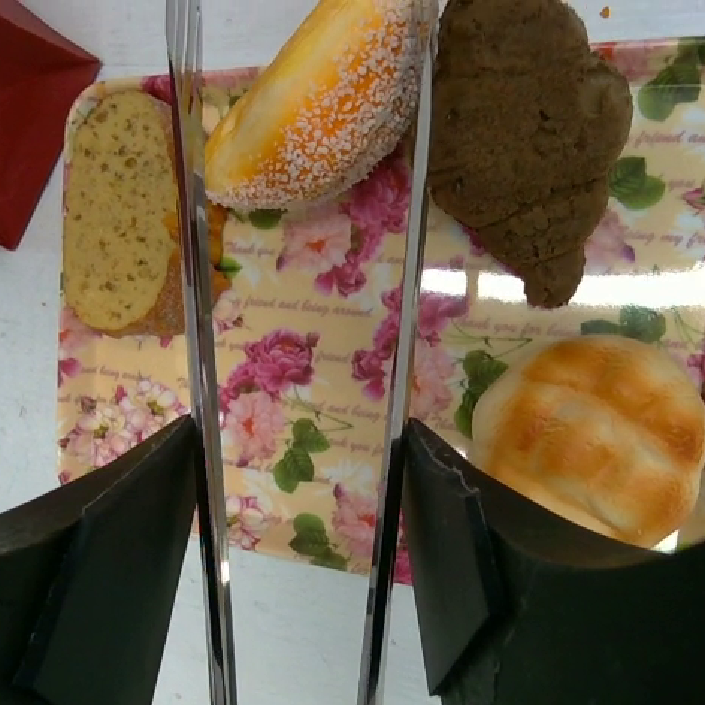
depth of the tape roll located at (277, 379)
Not in the image.
Find the round bun. Give the pixel, then the depth in cm.
(593, 433), 18.5 centimeters
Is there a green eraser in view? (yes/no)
No.
Where in the image do you see the brown croissant, and how far from the camera (in cm)?
(525, 150), 19.0 centimeters
